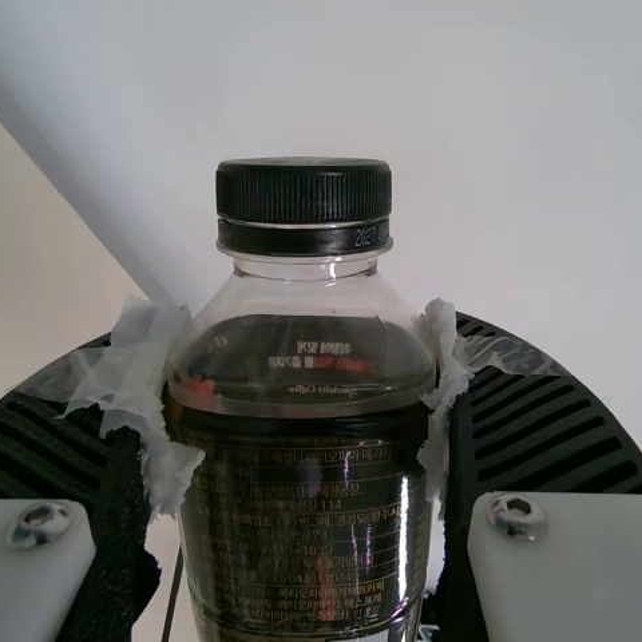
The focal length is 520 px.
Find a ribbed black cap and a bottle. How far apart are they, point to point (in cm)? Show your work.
Ribbed black cap: at (298, 190), depth: about 9.7 cm
Bottle: at (304, 368), depth: about 9.7 cm
Offset in the image plane: about 3.3 cm
Depth offset = 9.7 - 9.7 = 0.0 cm
Distance = sqrt(offset in the image plane^2 + depth offset^2) = sqrt(3.3^2 + 0.0^2) = 3.3 cm
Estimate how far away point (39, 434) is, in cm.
8.6
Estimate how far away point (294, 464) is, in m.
0.094
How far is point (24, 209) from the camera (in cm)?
40.0
